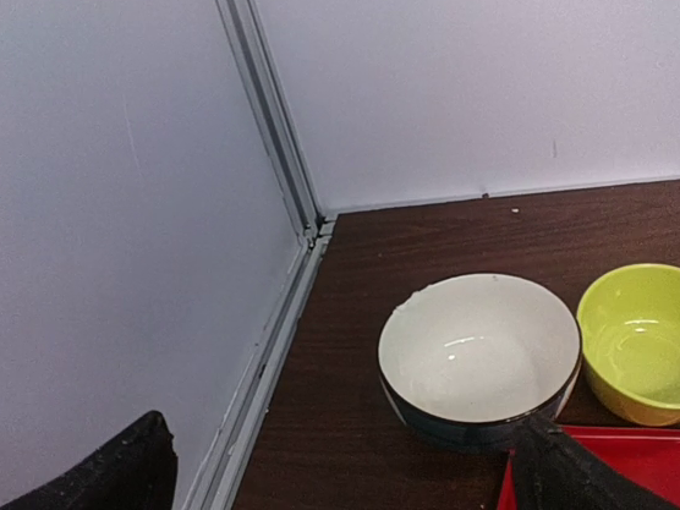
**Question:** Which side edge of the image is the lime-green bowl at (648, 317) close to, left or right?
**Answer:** right

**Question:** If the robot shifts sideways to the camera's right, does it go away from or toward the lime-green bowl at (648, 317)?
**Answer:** toward

